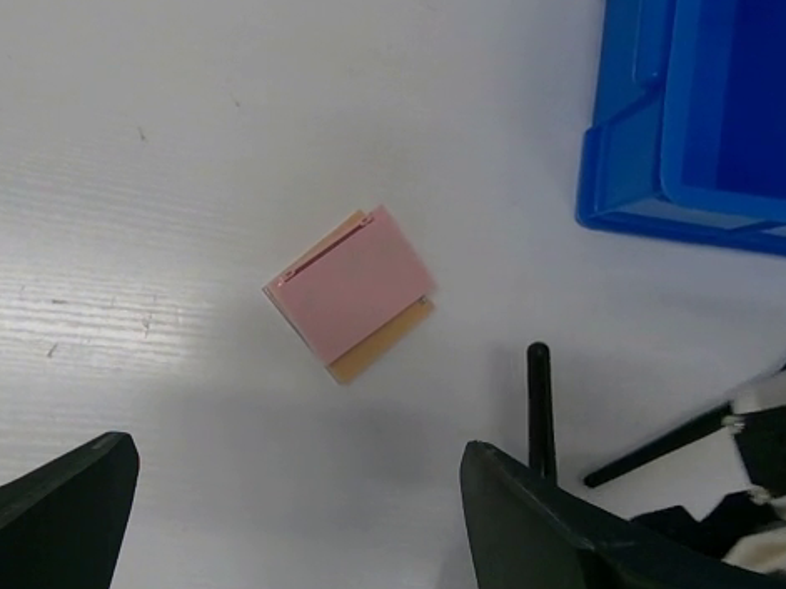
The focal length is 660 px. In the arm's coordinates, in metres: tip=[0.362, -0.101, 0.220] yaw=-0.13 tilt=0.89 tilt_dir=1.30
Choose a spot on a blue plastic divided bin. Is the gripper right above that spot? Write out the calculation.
Blue plastic divided bin: at (718, 142)
Spot straight below the gripper: (241, 407)
Offset right in the picture: about 0.276 m
Offset up in the picture: about 0.158 m
Picture right, in the arm's axes = (cos(yaw), sin(yaw)) = (cos(-0.13), sin(-0.13)) = (0.992, -0.130)
Picture up, in the arm's axes = (-sin(yaw), cos(yaw)) = (0.130, 0.992)
Move = offset right * picture right + offset up * picture up = 0.276 * (0.992, -0.130) + 0.158 * (0.130, 0.992) = (0.294, 0.121) m
New position = tip + move = (0.362, -0.101) + (0.294, 0.121) = (0.656, 0.020) m
Distance to move = sqrt(0.294^2 + 0.121^2) = 0.318 m
Lined up (within 0.02 m)? 0.318 >= 0.02, so no
